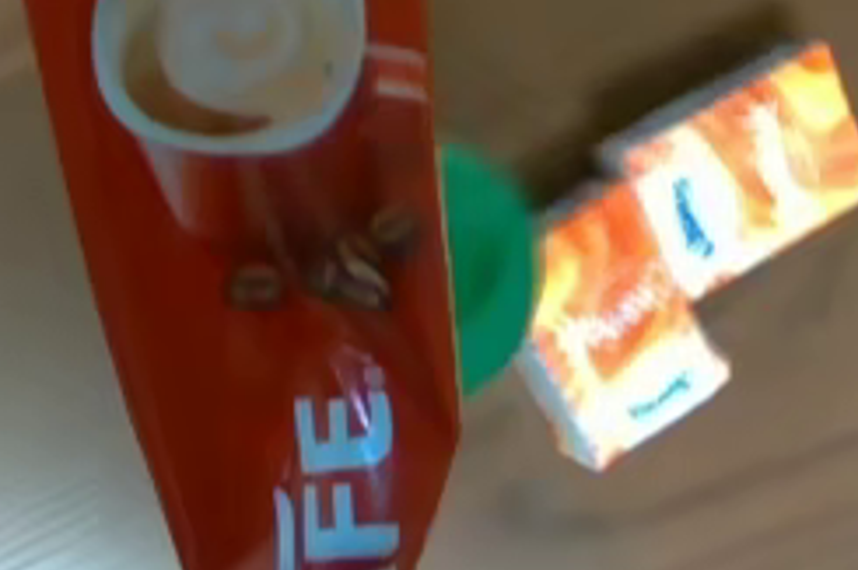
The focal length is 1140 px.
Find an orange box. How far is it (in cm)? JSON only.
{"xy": [621, 365], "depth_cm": 33.4}
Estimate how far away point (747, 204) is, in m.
0.34
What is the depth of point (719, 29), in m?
0.36
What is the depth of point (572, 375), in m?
0.33
